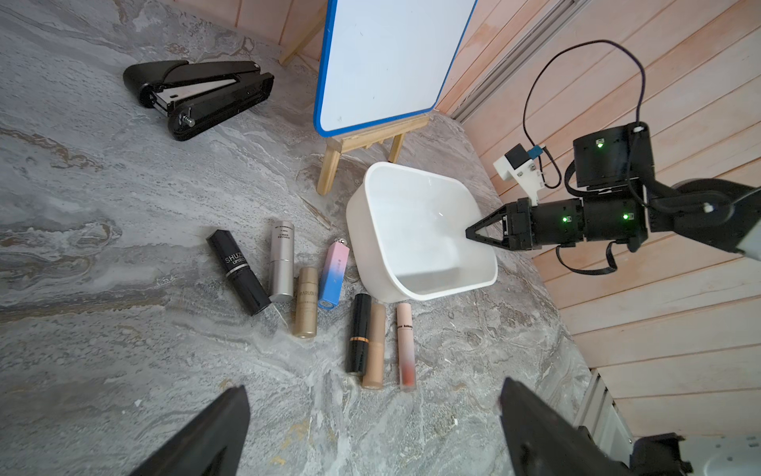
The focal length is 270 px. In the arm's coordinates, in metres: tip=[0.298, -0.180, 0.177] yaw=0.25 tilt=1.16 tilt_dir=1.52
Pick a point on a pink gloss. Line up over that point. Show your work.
Pink gloss: pixel (405, 344)
Going straight down, the gripper lands at: (254, 417)
Offset right in the picture ~ 0.150 m
Offset up in the picture ~ 0.072 m
Picture right, in the arm's axes = (cos(yaw), sin(yaw)) = (cos(0.25), sin(0.25)) = (0.969, 0.247)
Picture up, in the arm's axes = (-sin(yaw), cos(yaw)) = (-0.247, 0.969)
Move = offset right * picture right + offset up * picture up = 0.150 * (0.969, 0.247) + 0.072 * (-0.247, 0.969) = (0.128, 0.107) m
Target = tip + move = (0.298, -0.180) + (0.128, 0.107) = (0.426, -0.073) m
Length of the move = sqrt(0.128**2 + 0.107**2) = 0.167 m
Already lined up (within 0.02 m)? 0.167 >= 0.02, so no
